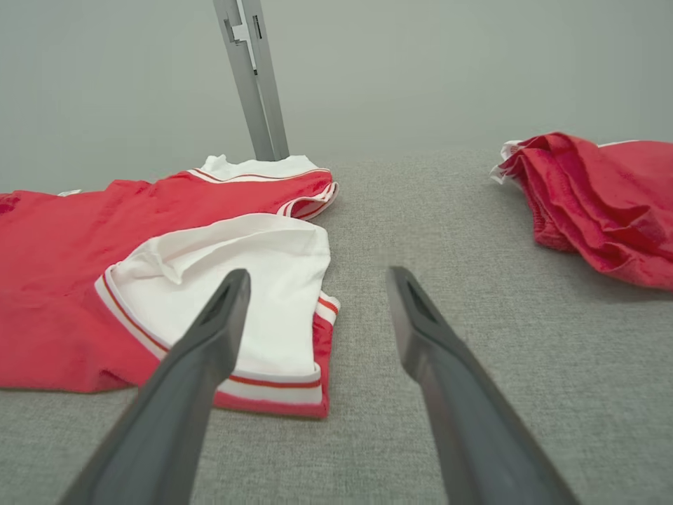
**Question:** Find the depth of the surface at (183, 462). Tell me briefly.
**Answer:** 5.9 centimetres, roughly.

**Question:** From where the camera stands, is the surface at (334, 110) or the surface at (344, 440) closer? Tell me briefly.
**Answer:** Looks like the surface at (344, 440).

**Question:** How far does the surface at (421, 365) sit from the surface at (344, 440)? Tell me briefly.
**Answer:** Around 9.7 centimetres.

